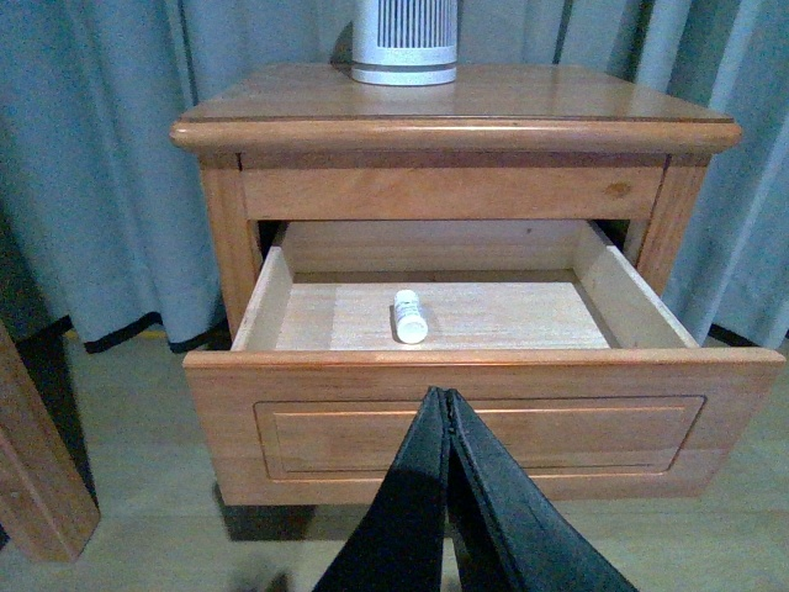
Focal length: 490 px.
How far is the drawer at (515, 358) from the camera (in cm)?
29.4
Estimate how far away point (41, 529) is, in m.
0.556
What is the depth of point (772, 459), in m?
0.739
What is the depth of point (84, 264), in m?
0.804
